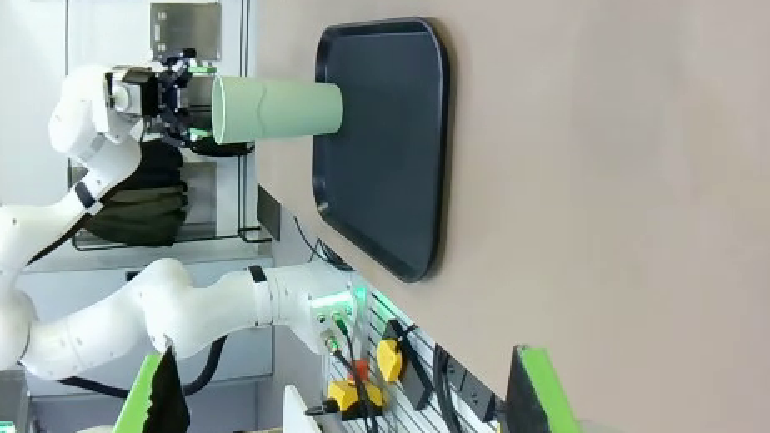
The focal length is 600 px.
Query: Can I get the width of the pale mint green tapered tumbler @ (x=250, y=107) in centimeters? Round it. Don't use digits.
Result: Seven centimetres.
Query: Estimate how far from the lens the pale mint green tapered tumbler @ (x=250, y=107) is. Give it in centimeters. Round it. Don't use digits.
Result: Seventy-one centimetres.
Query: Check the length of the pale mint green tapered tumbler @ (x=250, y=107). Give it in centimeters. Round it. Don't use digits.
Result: Seventeen centimetres.
